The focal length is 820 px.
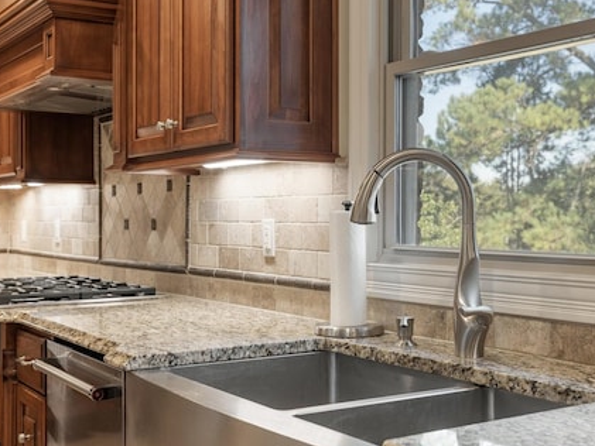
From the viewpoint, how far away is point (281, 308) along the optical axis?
2563mm

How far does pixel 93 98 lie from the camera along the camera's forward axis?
11.4ft

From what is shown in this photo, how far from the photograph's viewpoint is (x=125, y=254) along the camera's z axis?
3643 mm

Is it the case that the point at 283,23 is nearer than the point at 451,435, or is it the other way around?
the point at 451,435

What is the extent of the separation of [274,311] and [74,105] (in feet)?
5.50

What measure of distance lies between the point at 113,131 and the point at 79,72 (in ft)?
0.86

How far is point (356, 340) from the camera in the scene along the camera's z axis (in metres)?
1.97

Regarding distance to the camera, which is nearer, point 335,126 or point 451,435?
point 451,435

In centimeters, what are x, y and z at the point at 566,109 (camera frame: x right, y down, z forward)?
(60, -25, 181)

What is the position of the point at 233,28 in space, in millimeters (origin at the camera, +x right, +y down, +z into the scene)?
(-167, -512, 2157)

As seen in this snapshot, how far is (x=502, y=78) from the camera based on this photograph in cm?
197

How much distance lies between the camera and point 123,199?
368 centimetres

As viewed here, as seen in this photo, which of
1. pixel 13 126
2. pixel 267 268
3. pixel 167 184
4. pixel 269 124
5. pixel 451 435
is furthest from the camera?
pixel 13 126

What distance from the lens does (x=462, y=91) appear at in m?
2.09

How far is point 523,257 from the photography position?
6.08ft

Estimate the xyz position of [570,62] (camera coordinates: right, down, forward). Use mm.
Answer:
(604, -355, 1794)

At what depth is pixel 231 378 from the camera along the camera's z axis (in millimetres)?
1847

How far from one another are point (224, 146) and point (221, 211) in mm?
718

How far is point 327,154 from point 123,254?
1.66 meters

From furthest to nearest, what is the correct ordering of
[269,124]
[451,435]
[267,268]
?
[267,268]
[269,124]
[451,435]

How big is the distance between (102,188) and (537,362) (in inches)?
106

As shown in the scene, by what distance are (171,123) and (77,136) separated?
1808 millimetres

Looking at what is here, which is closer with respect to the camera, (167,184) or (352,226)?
(352,226)
